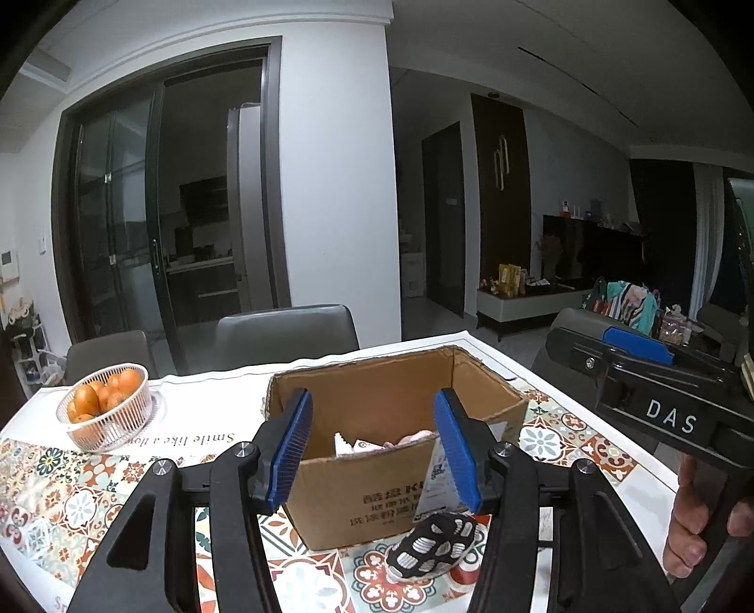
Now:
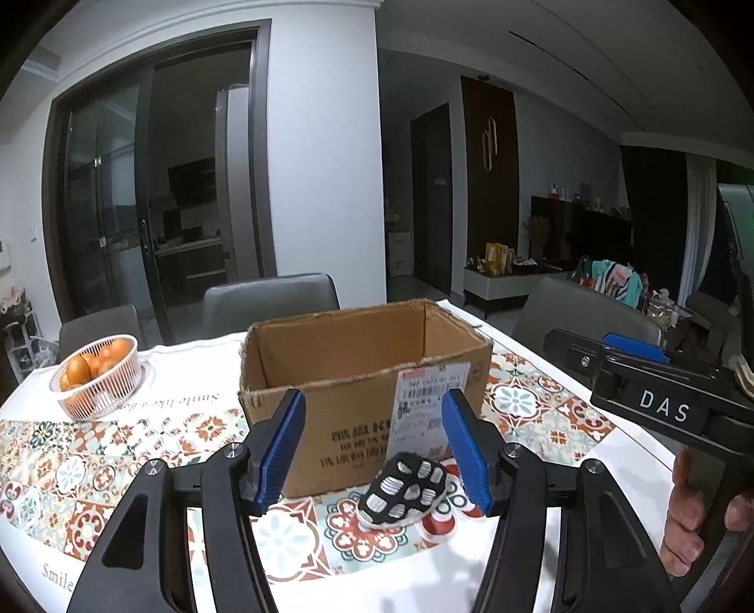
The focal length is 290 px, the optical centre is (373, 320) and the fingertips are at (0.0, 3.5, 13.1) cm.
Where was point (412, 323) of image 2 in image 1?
[440, 370]
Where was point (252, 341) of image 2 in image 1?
[274, 394]
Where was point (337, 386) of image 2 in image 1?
[372, 457]
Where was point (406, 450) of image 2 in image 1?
[437, 508]
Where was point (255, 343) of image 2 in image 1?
[276, 397]
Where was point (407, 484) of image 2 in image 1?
[439, 543]
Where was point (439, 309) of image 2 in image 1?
[470, 357]
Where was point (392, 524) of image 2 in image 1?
[421, 577]
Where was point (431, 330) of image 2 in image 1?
[459, 376]
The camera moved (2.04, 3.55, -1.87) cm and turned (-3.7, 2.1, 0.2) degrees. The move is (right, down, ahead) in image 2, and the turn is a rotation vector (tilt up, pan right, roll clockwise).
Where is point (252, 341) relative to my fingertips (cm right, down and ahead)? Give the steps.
Same point in image 1: (274, 394)
Lens distortion: too large to triangulate
Depth ~ 30.6 cm
Right of the camera ~ -13.6 cm
Down from the camera ~ 2.3 cm
Offset = (right, down, depth) - fingertips = (-13.6, 2.3, 30.6) - (0.0, 3.5, 13.1) = (-13.6, -1.2, 17.5) cm
Between the fingers? no
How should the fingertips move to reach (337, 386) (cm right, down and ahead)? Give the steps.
Same point in image 1: (372, 457)
Lens distortion: too large to triangulate
Depth ~ 21.9 cm
Right of the camera = (x - centre x) * depth / focal length = (337 - 373) * 21.9 / 290 = -2.7 cm
Down from the camera = (y - centre y) * depth / focal length = (386 - 320) * 21.9 / 290 = 5.0 cm
Offset = (right, down, depth) - fingertips = (-2.7, 5.0, 21.9) - (0.0, 3.5, 13.1) = (-2.7, 1.5, 8.8) cm
Between the fingers? no
